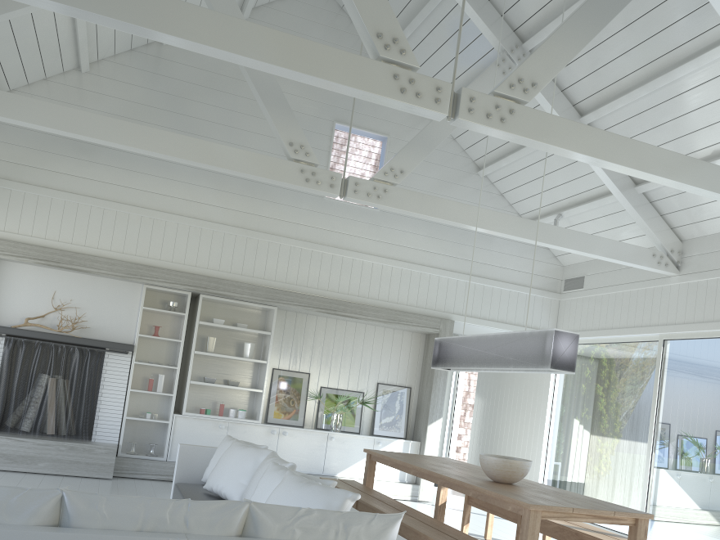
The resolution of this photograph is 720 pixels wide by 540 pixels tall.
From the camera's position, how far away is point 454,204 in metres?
7.24

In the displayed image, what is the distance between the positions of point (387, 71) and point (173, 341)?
5155 mm

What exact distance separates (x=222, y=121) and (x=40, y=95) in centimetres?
197

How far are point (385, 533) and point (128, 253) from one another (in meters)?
6.04

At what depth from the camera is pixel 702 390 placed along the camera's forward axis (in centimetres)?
741

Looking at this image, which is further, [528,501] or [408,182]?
[408,182]

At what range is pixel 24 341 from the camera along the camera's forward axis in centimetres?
884

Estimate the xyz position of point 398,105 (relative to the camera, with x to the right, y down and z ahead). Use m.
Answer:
(0.24, -1.02, 4.64)

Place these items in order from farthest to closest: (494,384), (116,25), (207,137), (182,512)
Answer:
1. (494,384)
2. (207,137)
3. (116,25)
4. (182,512)

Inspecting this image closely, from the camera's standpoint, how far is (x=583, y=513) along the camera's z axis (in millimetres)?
4141

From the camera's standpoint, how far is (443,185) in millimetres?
9811

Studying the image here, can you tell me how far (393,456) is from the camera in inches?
249

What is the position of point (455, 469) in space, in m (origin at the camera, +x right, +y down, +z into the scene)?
(0.78, 1.64, 5.78)

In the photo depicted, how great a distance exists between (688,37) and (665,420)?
398 centimetres

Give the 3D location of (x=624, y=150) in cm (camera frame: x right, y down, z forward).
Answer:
(185, -83, 511)

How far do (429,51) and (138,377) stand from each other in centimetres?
524

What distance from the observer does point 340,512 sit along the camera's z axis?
3.20m

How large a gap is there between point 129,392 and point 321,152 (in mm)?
3742

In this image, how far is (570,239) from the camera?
25.1 ft

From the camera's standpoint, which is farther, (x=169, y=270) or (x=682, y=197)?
(x=169, y=270)

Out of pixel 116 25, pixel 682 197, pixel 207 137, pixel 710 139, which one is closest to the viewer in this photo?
pixel 116 25

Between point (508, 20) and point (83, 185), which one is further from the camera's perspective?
point (83, 185)

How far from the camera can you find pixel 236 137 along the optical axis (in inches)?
353
